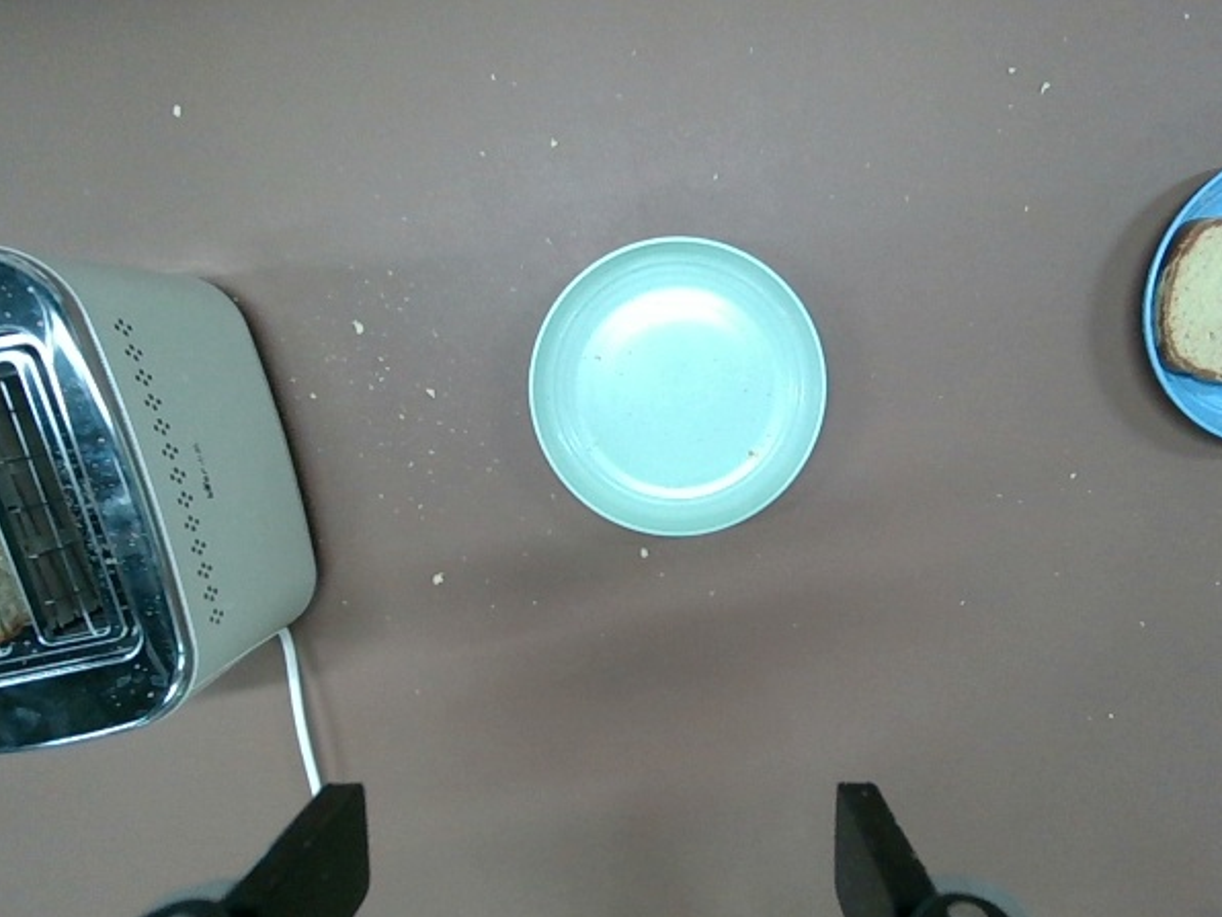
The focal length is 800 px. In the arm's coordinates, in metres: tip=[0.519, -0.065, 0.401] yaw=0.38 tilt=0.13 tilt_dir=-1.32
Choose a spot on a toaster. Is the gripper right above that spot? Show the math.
Toaster: pixel (152, 552)
Going straight down, the gripper lands at: (649, 463)
Error right in the image ~ -0.245 m
Error up in the image ~ -0.009 m
Image right, in the arm's axes = (cos(yaw), sin(yaw)) = (cos(0.38), sin(0.38)) = (0.929, 0.371)
Image up, in the arm's axes = (-sin(yaw), cos(yaw)) = (-0.371, 0.929)
Move = error right * image right + error up * image up = -0.245 * (0.929, 0.371) + (-0.009) * (-0.371, 0.929) = (-0.224, -0.099) m
Goal = tip + move = (0.519, -0.065) + (-0.224, -0.099) = (0.295, -0.164) m
Distance to move = sqrt((-0.224)**2 + (-0.099)**2) = 0.245 m
Lined up (within 0.02 m)? 0.245 >= 0.02, so no
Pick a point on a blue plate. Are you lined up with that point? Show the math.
Blue plate: pixel (677, 368)
Going straight down, the gripper lands at: (649, 463)
Error right in the image ~ 0.021 m
Error up in the image ~ 0.066 m
Image right, in the arm's axes = (cos(yaw), sin(yaw)) = (cos(0.38), sin(0.38)) = (0.929, 0.371)
Image up, in the arm's axes = (-sin(yaw), cos(yaw)) = (-0.371, 0.929)
Move = error right * image right + error up * image up = 0.021 * (0.929, 0.371) + 0.066 * (-0.371, 0.929) = (-0.005, 0.069) m
Goal = tip + move = (0.519, -0.065) + (-0.005, 0.069) = (0.514, 0.004) m
Distance to move = sqrt((-0.005)**2 + 0.069**2) = 0.069 m
Lined up (within 0.02 m)? 0.069 >= 0.02, so no
